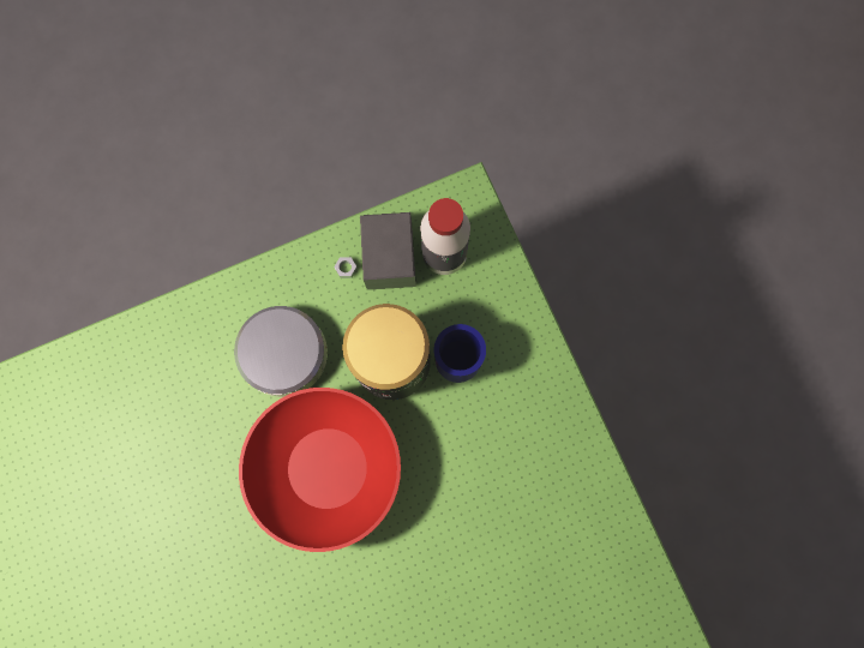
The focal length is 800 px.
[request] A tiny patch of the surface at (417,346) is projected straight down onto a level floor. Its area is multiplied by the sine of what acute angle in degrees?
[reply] 90
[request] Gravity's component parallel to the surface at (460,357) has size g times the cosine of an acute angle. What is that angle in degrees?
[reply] 90
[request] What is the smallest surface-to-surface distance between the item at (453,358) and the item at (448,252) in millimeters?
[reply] 63
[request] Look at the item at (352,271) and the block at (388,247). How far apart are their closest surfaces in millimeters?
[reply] 9
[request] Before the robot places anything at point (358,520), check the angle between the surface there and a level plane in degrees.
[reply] 56
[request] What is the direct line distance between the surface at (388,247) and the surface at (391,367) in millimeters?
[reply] 139
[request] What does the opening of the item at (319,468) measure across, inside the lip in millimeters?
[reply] 138
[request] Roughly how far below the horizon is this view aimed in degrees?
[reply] 80
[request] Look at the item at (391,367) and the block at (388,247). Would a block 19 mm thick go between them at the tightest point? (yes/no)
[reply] yes
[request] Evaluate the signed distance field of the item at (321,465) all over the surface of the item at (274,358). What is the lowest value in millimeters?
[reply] 14
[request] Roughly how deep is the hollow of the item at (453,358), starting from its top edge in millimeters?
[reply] 59
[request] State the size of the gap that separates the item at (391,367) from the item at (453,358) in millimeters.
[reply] 4
